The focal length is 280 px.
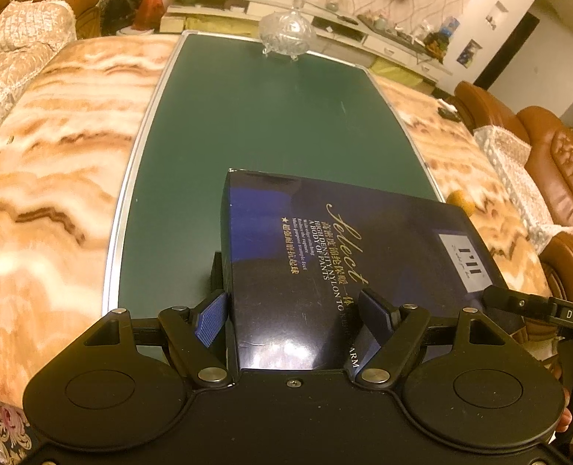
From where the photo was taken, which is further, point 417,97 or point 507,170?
point 507,170

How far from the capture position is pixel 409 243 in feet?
0.633

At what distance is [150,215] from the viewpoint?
31.1 centimetres

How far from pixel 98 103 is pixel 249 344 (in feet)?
1.701

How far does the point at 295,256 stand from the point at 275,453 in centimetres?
12.0

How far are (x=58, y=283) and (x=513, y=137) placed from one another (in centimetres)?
206.2

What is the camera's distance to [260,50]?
0.616 metres

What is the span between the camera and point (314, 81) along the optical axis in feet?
1.968

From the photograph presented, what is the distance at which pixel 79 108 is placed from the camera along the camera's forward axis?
366 millimetres

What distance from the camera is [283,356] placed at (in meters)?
0.118

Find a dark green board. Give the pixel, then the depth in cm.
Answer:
[272,131], 45.3 cm

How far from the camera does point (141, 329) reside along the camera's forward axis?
8.4 centimetres

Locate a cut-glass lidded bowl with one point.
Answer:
(285,33)

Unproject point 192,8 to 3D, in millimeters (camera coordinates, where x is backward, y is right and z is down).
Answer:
(-1330, -650, -1512)

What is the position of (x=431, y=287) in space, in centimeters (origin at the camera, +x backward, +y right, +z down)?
(-17.4, 10.2, 3.9)

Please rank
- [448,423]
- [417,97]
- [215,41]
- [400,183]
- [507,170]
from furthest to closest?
[507,170] → [417,97] → [215,41] → [400,183] → [448,423]

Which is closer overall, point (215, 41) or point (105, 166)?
point (105, 166)

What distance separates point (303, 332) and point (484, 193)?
792 mm

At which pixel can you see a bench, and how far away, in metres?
(65,168), 0.308 metres

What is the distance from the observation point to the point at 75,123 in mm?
350

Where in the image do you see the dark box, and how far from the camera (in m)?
(323, 249), 0.164 m
